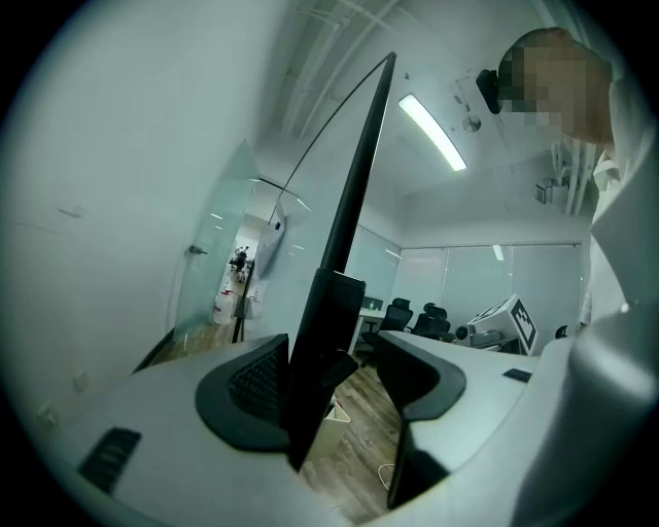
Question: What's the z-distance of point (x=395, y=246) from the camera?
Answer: Around 3.50 m.

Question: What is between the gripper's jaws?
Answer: A long black upright bar is between the two black jaws.

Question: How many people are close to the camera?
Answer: One person

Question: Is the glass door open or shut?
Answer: Open

